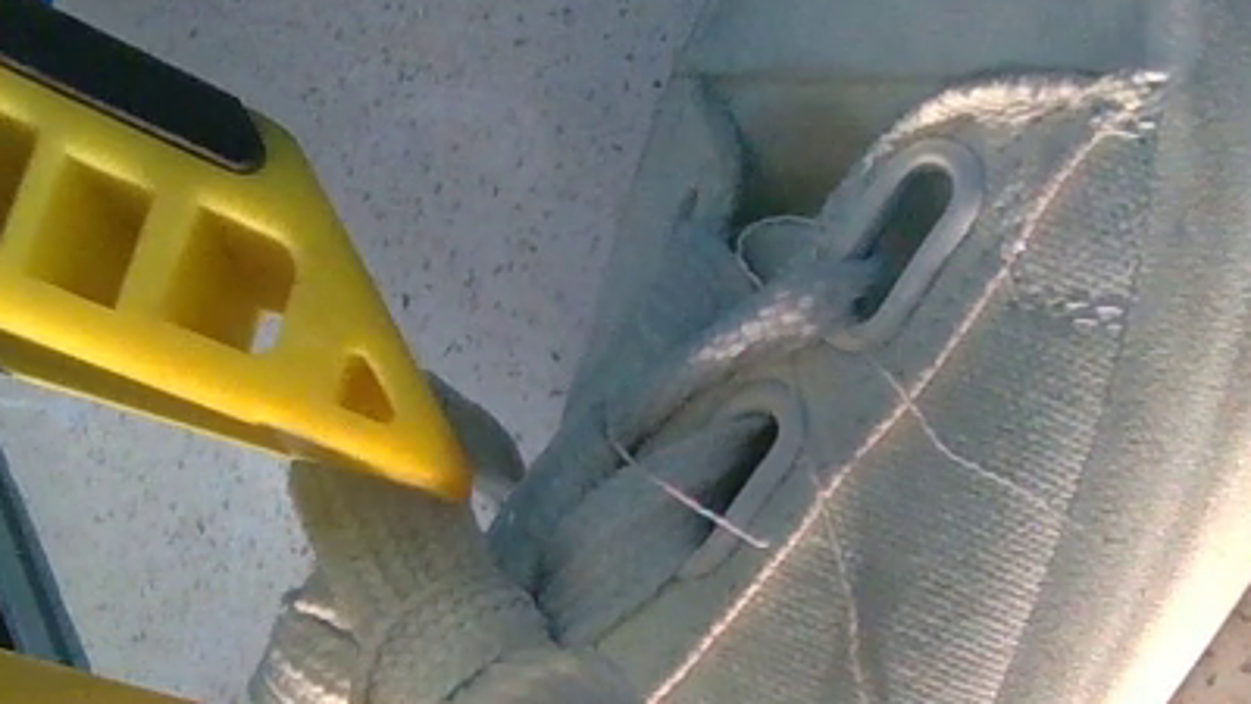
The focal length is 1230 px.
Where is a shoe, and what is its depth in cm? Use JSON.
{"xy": [1005, 258], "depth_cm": 12.3}
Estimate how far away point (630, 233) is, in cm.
17.9
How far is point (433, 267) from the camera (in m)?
0.29
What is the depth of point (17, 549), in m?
0.52
